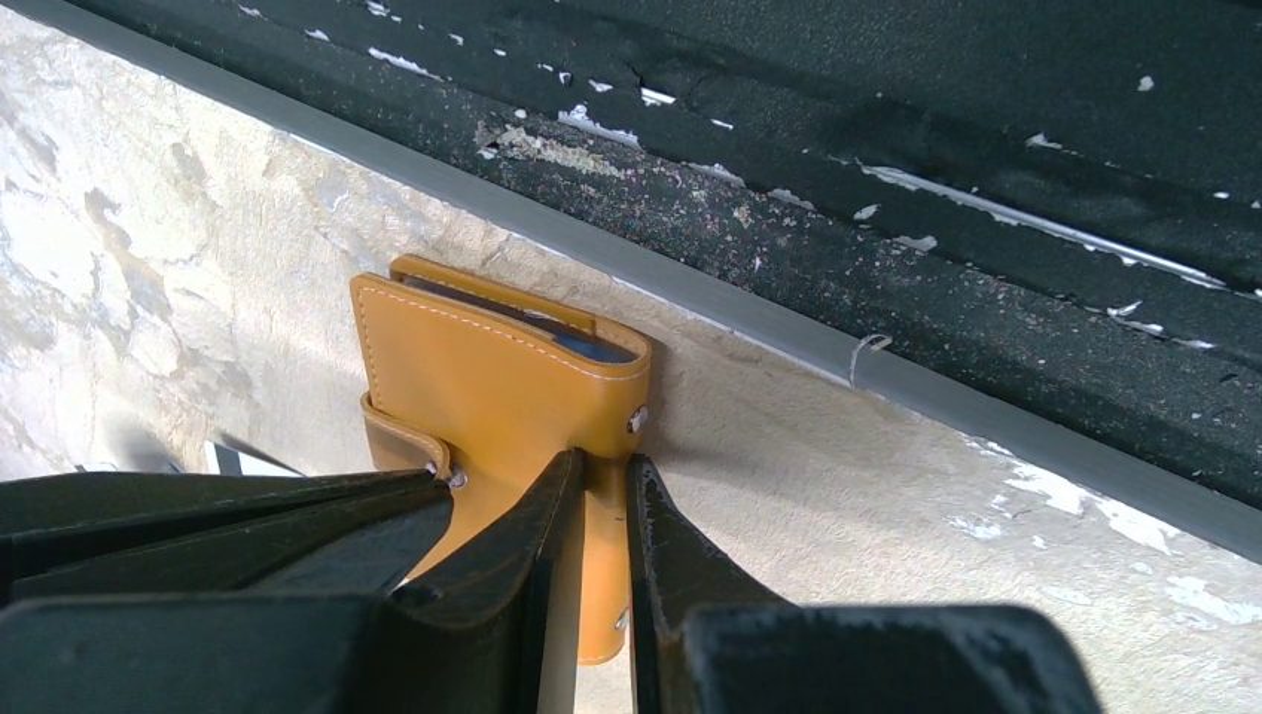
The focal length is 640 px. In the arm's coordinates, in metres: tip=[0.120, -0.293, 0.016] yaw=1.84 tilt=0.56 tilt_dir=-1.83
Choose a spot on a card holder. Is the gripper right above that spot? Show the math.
Card holder: at (506, 372)
Where the gripper would land: (627, 443)
Offset right in the picture ≈ -0.022 m
Offset up in the picture ≈ 0.022 m
Picture right, in the arm's axes = (cos(yaw), sin(yaw)) = (cos(1.84), sin(1.84)) = (-0.266, 0.964)
Picture up, in the arm's axes = (-sin(yaw), cos(yaw)) = (-0.964, -0.266)
Move = offset right × picture right + offset up × picture up = -0.022 × (-0.266, 0.964) + 0.022 × (-0.964, -0.266) = (-0.015, -0.027) m
New position = tip + move = (0.120, -0.293) + (-0.015, -0.027) = (0.105, -0.320) m
Length of the move = √((-0.015)² + (-0.027)²) = 0.031 m
Lined up (within 0.02 m)? 0.031 ≥ 0.02, so no
